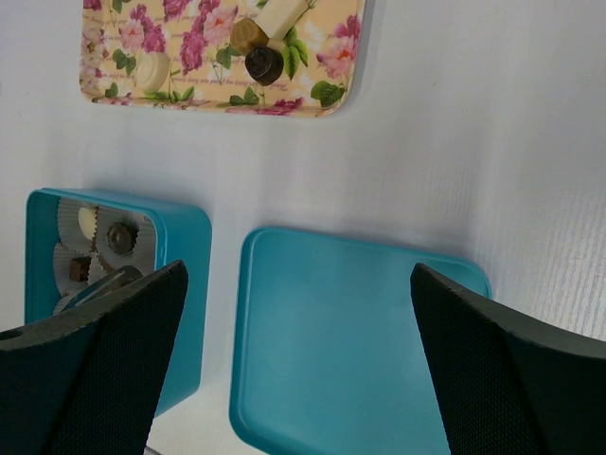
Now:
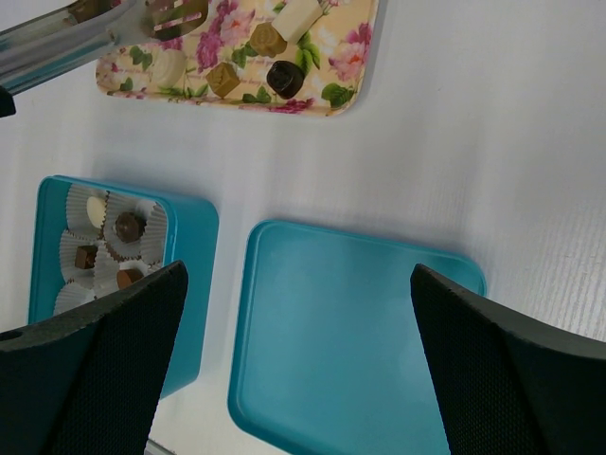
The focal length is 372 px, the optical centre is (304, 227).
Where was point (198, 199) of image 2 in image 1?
[189, 207]
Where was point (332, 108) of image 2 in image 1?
[323, 108]
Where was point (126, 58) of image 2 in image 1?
[109, 62]
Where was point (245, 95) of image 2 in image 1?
[232, 97]
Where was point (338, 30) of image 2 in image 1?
[325, 24]
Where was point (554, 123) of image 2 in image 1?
[559, 116]
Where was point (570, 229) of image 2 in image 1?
[580, 229]
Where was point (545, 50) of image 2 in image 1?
[548, 37]
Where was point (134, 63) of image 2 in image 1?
[118, 67]
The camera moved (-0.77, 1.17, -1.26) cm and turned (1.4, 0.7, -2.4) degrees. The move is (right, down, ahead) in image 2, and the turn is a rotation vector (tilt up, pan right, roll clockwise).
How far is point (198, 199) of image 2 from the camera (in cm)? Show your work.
Same point in image 1: (189, 207)
Lens distortion: small
With the camera's turn undone = (189, 207) rotated by (-1.4, -0.7, 2.4) degrees = (185, 211)
Shift in x = 185 − 198 = -13 px
Pixels from centre = 185 − 304 = -119 px
Depth = (focal length × move right − pixels from centre × move ahead) / shift = (372 × (-0.77) − (-119) × (-1.26)) / (-13) = (-286.44 − 149.94) / (-13) = -436.38 / (-13) = 33.6 cm
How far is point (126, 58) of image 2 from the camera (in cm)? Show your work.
Same point in image 1: (109, 62)
Lens distortion: small
With the camera's turn undone = (109, 62) rotated by (-1.4, -0.7, 2.4) degrees = (112, 64)
Shift in x = 112 − 126 = -14 px
Pixels from centre = 112 − 304 = -192 px
Depth = (focal length × move right − pixels from centre × move ahead) / shift = (372 × (-0.77) − (-192) × (-1.26)) / (-14) = (-286.44 − 241.92) / (-14) = -528.36 / (-14) = 37.7 cm
